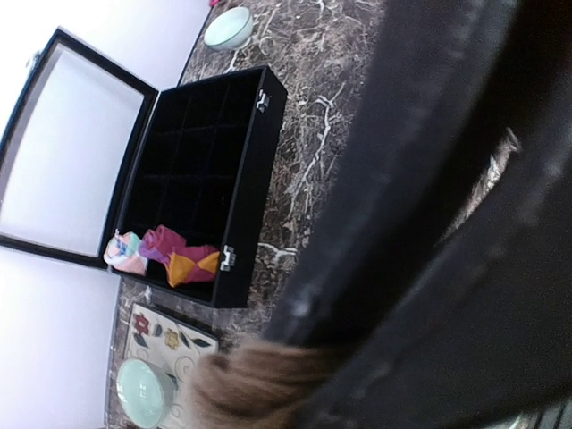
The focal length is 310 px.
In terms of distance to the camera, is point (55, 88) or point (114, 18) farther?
point (114, 18)

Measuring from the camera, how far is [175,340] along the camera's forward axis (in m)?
0.451

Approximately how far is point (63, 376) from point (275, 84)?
672 mm

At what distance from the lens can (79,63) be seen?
0.413m

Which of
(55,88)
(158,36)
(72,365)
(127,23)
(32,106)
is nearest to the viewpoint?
(32,106)

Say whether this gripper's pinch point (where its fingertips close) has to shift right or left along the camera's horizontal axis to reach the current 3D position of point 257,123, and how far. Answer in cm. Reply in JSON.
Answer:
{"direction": "left", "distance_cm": 3.1}

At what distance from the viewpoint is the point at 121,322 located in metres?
0.538

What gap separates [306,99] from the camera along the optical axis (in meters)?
0.465

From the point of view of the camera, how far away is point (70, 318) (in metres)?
0.469

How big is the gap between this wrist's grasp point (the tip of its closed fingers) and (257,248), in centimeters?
34.5

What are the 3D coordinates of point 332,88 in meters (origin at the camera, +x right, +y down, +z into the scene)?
(0.084, -0.199, 0.449)

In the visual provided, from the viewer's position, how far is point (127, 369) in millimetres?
415

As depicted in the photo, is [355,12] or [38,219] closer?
[38,219]

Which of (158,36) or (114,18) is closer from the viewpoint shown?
(114,18)

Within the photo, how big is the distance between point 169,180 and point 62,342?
38.2 centimetres

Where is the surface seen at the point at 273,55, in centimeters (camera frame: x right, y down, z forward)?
(-0.9, -30.2, 52.8)

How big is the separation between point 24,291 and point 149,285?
24.9 centimetres

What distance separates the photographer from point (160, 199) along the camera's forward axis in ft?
1.629

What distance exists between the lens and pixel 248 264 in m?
0.418

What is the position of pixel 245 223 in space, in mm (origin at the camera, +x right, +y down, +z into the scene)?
(-44, 11, 404)

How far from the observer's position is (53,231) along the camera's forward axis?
413mm

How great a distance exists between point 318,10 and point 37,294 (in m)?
0.748

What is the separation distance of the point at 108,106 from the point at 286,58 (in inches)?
13.39

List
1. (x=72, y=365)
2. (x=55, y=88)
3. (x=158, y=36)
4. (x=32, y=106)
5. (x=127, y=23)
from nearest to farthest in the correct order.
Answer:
(x=32, y=106), (x=55, y=88), (x=72, y=365), (x=127, y=23), (x=158, y=36)

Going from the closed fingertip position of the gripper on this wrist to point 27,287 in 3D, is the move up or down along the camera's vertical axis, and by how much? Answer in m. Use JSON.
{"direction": "down", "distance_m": 0.069}

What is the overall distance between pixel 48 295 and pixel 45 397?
217 millimetres

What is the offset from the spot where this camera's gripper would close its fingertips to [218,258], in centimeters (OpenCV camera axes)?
(-7.6, -0.1, 27.7)
